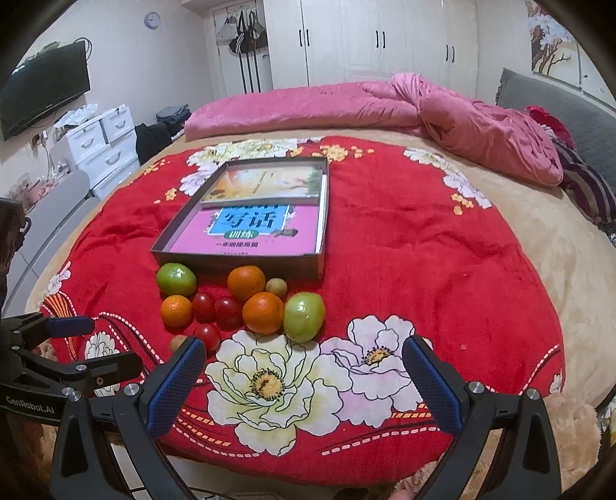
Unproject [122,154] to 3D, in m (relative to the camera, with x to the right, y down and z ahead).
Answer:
(-1.214, -0.764, 1.072)

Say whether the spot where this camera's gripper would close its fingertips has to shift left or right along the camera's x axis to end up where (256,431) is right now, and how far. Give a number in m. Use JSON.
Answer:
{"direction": "left", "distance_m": 0.043}

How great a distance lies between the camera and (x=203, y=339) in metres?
0.21

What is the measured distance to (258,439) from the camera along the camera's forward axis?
0.16 metres

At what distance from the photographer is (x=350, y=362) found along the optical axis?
189 mm

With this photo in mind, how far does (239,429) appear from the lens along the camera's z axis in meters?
0.17

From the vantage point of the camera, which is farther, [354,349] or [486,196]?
[486,196]

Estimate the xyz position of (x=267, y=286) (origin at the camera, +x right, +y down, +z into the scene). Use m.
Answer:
(-0.040, 0.018, 0.246)

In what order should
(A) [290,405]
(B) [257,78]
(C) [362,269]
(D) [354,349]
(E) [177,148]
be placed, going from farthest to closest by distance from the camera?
(B) [257,78], (E) [177,148], (C) [362,269], (D) [354,349], (A) [290,405]

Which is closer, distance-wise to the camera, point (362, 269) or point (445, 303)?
point (445, 303)

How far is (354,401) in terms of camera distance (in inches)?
6.62

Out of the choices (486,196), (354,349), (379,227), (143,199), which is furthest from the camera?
(143,199)

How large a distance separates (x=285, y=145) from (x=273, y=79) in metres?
2.35

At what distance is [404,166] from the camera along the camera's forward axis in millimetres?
431

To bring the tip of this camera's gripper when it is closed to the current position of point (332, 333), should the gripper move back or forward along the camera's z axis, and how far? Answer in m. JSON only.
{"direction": "forward", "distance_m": 0.082}

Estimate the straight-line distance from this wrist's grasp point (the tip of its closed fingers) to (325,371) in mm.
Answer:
79

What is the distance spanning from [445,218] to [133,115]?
2.42 m

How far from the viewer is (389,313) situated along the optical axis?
21.8 centimetres

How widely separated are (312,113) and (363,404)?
2.712ft

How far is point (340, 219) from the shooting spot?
329mm

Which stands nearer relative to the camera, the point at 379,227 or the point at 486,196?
the point at 379,227

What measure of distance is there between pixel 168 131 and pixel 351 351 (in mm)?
2000

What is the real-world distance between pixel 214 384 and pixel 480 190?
585 mm

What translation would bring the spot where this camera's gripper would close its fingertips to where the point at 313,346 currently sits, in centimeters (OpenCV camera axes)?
(0.6, 3.3, 7.6)

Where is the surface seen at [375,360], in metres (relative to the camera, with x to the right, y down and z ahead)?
(0.061, 0.079, 0.187)

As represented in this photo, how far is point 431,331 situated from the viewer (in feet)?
0.66

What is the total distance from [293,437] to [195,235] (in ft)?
0.98
